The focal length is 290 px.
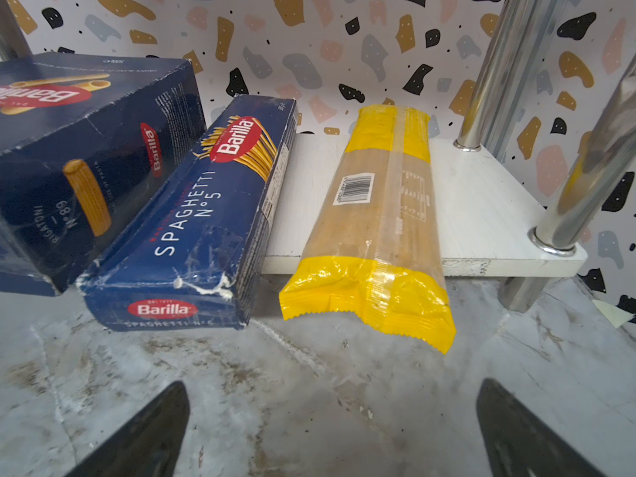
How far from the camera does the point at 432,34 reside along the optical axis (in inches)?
14.64

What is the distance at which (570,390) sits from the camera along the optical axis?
0.195 m

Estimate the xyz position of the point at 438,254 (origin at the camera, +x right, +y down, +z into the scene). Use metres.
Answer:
(0.070, 0.008, 0.166)

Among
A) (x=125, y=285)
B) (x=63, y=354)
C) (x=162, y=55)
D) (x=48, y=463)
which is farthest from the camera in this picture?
(x=162, y=55)

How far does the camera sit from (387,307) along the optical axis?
0.477 ft

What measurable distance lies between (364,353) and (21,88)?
293 mm

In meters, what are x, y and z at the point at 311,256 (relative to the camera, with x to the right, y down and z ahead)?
(-0.003, 0.009, 0.162)

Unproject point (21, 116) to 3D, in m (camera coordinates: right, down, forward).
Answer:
(-0.164, -0.063, 0.170)

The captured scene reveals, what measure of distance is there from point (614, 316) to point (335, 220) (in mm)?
279

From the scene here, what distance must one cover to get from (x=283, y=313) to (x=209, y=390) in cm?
8.5

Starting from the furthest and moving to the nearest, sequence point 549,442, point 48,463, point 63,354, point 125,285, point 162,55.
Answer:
1. point 162,55
2. point 63,354
3. point 48,463
4. point 125,285
5. point 549,442

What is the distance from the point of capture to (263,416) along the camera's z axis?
0.184m

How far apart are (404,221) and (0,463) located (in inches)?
9.92

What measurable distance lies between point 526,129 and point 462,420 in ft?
1.331

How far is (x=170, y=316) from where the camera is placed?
139 millimetres

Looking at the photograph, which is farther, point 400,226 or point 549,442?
point 400,226

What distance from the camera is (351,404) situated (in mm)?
189

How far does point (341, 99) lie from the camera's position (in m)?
0.430

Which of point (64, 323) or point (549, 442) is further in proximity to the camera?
point (64, 323)

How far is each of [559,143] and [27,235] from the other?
51.1 centimetres

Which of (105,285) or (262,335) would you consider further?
(262,335)

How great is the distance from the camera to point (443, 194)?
0.819 feet

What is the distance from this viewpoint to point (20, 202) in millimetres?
142
